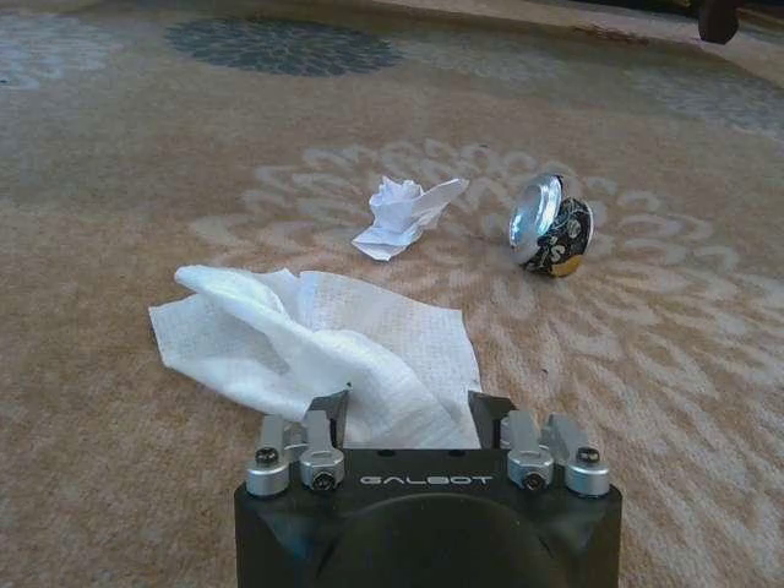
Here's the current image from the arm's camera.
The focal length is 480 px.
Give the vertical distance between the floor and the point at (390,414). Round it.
0.03 m

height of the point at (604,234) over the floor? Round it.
0.00 m

